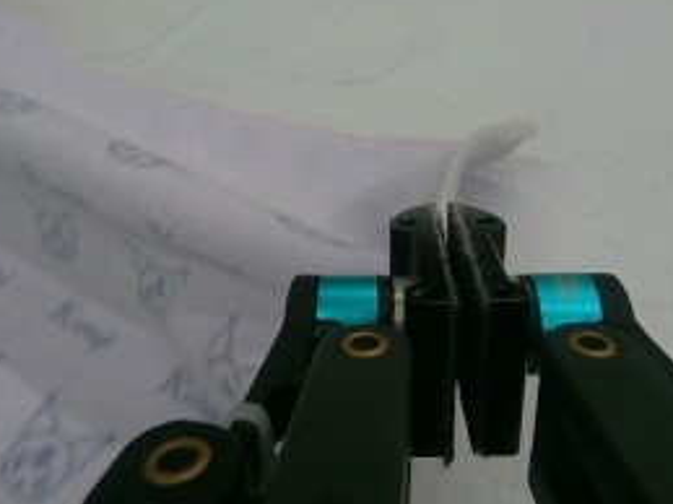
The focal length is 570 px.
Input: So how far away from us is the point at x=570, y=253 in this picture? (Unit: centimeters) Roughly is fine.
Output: Roughly 17 centimeters.
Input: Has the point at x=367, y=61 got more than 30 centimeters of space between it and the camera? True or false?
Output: false
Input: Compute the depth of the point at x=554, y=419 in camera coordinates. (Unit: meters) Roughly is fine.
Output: Close to 0.07 meters.
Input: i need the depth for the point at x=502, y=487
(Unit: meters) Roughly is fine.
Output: Around 0.14 meters.
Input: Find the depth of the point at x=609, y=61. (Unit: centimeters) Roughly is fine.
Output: It's roughly 22 centimeters from the lens.
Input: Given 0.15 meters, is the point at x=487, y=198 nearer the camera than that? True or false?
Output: false
